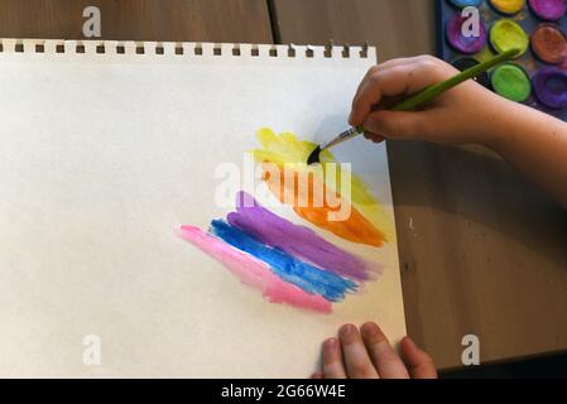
In the real scene, the paintbrush at column 418, row 100 and the purple paint pan at column 462, row 39 are separated by 3.8 inches, point to point.
The distance between the lens and the paintbrush is 22.8 inches.
In this image, the depth of point column 282, row 112 is roughly 24.0 inches.
Looking through the camera, the purple paint pan at column 462, row 39 is about 25.5 inches away.
From where the picture was taken, point column 346, row 66 is about 24.8 inches away.
